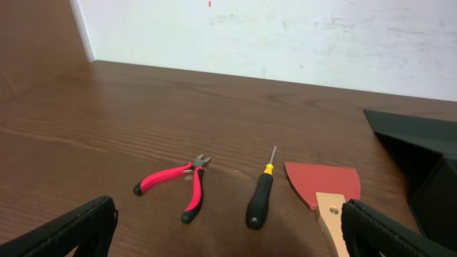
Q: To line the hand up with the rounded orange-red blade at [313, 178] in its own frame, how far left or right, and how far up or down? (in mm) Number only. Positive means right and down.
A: [+109, +121]
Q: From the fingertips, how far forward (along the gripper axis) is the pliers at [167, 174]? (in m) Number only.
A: 0.180
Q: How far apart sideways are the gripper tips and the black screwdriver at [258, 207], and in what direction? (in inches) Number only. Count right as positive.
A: +1.3
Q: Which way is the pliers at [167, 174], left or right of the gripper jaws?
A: left
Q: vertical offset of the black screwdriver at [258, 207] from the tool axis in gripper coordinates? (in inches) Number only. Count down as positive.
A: +4.9
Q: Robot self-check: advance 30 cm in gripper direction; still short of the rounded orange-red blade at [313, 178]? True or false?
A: False.
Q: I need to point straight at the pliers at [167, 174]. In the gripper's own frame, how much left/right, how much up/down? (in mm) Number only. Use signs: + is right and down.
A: [-83, +118]
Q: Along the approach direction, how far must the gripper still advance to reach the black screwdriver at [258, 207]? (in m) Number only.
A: 0.126
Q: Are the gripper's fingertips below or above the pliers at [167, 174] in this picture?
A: Below.
